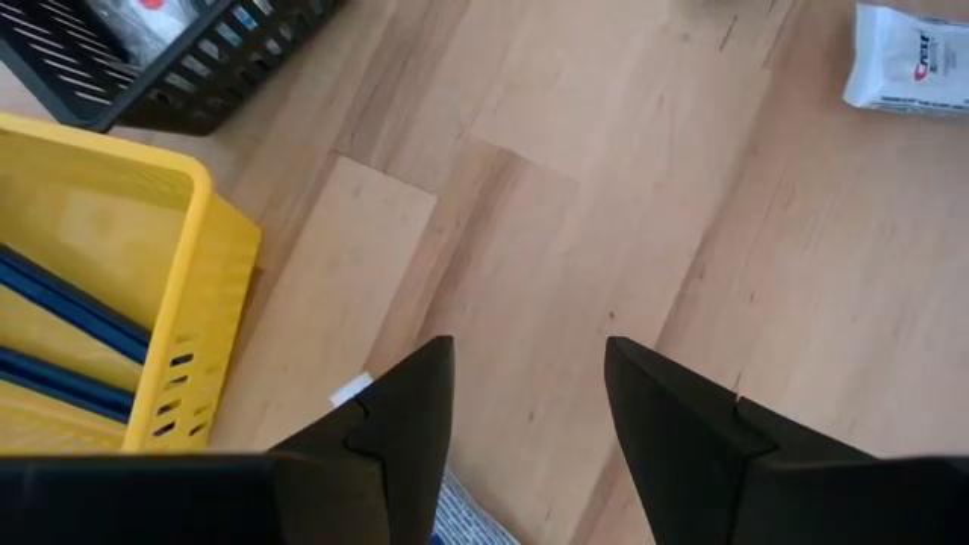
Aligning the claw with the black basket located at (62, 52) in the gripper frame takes 146 mm left and 70 mm up.
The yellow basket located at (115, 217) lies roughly 174 mm from the fingertips.
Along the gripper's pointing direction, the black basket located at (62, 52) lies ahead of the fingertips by 73 mm.
